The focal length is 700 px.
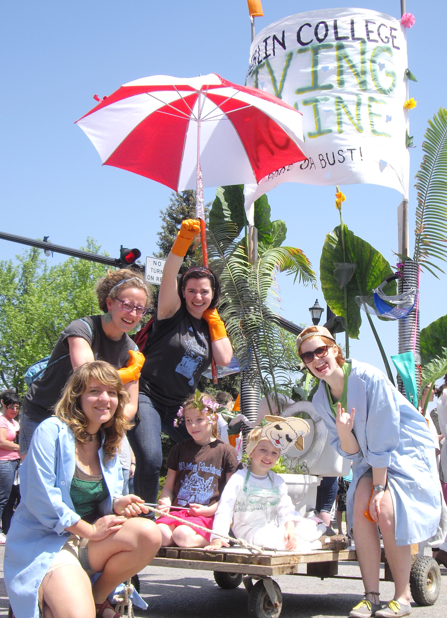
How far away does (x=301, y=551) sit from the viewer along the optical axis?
13.1 feet

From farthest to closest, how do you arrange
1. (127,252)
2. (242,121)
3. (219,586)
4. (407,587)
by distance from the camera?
(127,252) → (242,121) → (219,586) → (407,587)

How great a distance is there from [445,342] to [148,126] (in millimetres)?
5051

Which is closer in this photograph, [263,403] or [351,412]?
[351,412]

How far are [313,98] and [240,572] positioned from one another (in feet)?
21.7

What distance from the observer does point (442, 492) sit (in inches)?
284

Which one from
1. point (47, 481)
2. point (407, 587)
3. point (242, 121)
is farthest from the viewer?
point (242, 121)

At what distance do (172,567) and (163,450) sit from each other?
80.9 feet

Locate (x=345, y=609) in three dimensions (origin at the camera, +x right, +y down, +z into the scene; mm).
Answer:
(759, 1861, 4358)

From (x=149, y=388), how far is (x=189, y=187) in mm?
2695

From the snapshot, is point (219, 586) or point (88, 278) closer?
point (219, 586)

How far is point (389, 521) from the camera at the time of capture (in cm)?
399

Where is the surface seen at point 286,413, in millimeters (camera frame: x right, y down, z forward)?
(693, 1146, 7744)

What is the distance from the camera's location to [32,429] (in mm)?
4213

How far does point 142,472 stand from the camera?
4463 millimetres

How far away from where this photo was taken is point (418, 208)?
9.88 metres

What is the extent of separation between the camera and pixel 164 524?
4.25 metres

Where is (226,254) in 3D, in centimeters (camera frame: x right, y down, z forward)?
(4, -83, 1081)

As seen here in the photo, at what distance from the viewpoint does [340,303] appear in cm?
981

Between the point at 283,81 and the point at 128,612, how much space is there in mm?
7172

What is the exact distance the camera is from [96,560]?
3308mm

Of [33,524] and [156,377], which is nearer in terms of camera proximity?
[33,524]

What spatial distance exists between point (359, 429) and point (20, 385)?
131 ft
